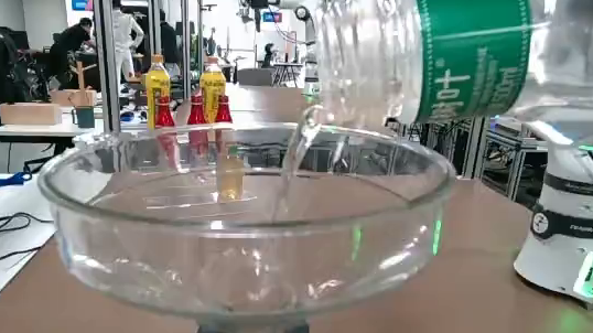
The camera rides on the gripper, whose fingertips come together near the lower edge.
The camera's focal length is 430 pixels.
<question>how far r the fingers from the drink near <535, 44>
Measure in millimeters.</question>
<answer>152 mm</answer>
